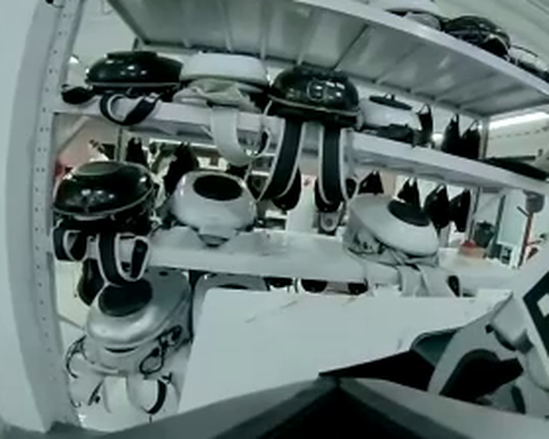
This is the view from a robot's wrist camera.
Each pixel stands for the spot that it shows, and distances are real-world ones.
Tell me the distance between point (479,197) and point (516,231).

Just about 4.1 m.

Give the depth of point (506,2) relative to the camera.

1.5 m from the camera.

Point (307,274) is how far from the camera?

Close to 0.9 m.

How distant is point (150,34) from point (307,274)?

I'd say 1.3 m.

Give the 3D distance separating point (380,176) and point (481,170).

It's about 0.6 m.

Please tell me the depth of point (516,231) as seen from the camera.

Maybe 4.2 m.

Need depth of point (380,176) from the camera.

1.5 m or so.

